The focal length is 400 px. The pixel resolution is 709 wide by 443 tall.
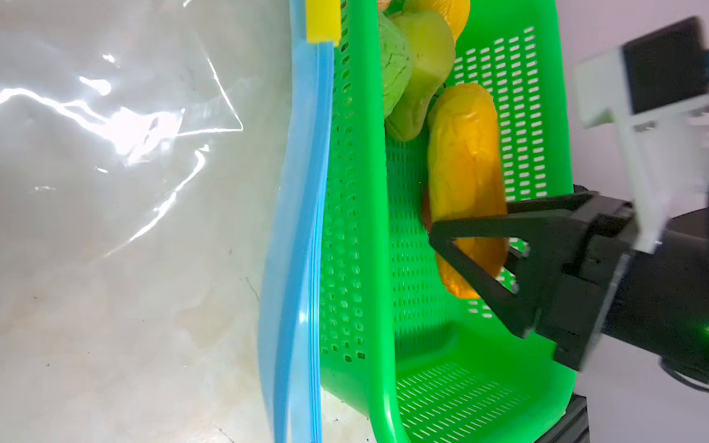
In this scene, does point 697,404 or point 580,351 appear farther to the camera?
point 697,404

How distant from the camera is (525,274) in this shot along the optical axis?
0.233 m

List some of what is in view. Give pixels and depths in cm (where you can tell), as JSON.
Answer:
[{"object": "zip-top bag", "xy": [40, 192], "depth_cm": 16.3}, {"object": "zipper", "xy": [304, 192]}]

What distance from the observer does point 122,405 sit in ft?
0.586

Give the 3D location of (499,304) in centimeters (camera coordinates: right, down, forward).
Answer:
(8.0, 4.6, 24.8)

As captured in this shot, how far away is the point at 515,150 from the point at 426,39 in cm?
14.8

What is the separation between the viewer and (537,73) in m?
0.399

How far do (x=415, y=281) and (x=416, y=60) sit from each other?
0.171 metres

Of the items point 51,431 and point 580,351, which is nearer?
point 51,431

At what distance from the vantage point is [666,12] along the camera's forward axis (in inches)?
24.22

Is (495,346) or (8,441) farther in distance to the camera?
(495,346)

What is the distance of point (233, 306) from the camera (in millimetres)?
234

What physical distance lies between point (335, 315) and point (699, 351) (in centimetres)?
16.4

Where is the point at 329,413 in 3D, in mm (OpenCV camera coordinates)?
(-19, 131, 284)

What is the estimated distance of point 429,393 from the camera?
12.26 inches

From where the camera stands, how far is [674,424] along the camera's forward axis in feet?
2.000

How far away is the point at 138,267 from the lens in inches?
7.62

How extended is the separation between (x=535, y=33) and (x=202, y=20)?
29.7 cm
